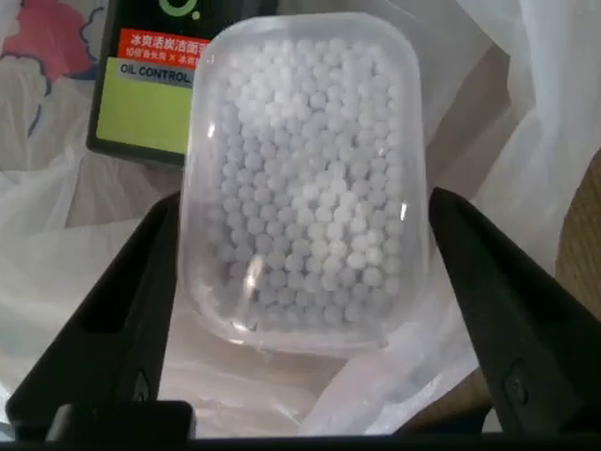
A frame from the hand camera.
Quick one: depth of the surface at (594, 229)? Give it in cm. 20.5 cm
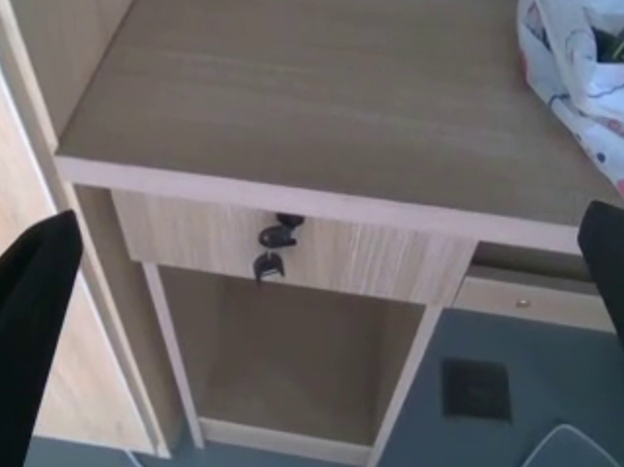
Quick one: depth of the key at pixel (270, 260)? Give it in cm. 51.6 cm
